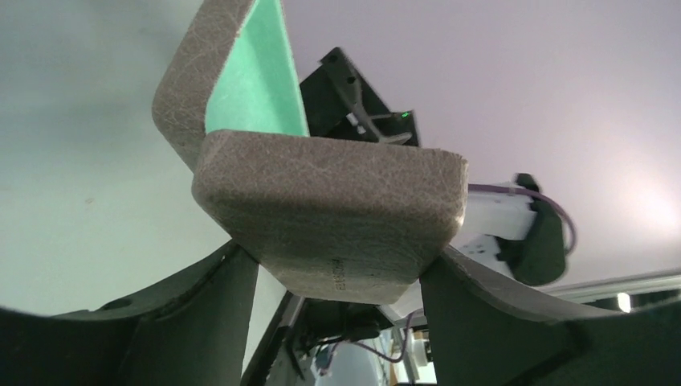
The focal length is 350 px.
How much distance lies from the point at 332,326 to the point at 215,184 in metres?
0.551

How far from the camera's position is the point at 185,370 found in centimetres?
7.4

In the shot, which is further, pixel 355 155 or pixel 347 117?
pixel 347 117

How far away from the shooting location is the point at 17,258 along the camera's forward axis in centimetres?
21.2

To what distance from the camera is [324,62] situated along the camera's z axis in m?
0.296

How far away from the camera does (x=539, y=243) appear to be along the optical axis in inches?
16.44

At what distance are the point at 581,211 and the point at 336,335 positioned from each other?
0.633 meters

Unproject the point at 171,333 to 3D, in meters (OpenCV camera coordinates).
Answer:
(-0.034, 0.027, 0.068)

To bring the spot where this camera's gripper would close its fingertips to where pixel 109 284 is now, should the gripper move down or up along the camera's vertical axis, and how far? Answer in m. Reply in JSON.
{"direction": "down", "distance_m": 0.052}

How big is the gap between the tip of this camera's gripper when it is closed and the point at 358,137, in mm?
187

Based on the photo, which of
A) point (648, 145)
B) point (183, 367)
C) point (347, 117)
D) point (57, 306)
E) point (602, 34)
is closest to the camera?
point (183, 367)

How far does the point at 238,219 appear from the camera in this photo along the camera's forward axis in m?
0.084

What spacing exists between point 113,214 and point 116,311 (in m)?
0.266

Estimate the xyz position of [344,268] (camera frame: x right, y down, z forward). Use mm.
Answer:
(1, 27, 123)

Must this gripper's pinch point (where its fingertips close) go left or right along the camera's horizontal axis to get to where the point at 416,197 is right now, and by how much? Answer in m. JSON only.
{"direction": "right", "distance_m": 0.016}

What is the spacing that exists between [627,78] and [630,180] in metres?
0.221

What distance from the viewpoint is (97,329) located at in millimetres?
48

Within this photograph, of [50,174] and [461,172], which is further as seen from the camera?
[50,174]

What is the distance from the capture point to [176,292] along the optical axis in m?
0.081

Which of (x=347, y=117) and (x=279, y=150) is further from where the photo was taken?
(x=347, y=117)

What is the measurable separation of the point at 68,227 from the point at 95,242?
22 mm

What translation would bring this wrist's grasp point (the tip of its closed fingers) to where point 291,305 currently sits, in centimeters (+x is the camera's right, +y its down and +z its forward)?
(-8.1, 16.0, 40.6)

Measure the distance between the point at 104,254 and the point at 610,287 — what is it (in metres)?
1.059

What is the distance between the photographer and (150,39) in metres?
0.377

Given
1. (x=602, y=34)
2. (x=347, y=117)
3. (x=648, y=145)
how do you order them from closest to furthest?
1. (x=347, y=117)
2. (x=602, y=34)
3. (x=648, y=145)

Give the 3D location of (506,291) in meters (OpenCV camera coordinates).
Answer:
(0.038, 0.022, 0.080)

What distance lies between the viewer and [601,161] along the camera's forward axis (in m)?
0.746
